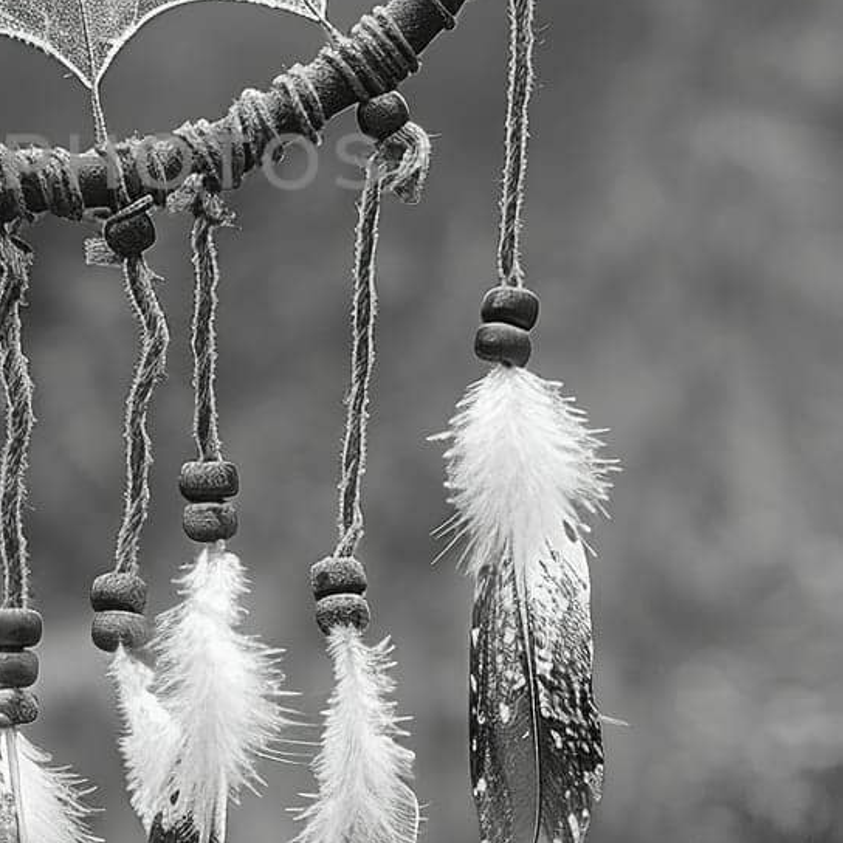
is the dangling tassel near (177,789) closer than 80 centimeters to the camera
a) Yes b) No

a

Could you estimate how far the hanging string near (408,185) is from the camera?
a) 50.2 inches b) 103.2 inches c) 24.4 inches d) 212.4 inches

c

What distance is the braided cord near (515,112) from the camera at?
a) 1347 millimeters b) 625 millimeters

b

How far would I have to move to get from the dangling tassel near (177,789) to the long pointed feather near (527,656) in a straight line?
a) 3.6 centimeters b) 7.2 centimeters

b

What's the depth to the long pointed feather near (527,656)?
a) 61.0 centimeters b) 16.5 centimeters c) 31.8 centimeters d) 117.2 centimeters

a

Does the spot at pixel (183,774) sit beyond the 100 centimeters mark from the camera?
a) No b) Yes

a

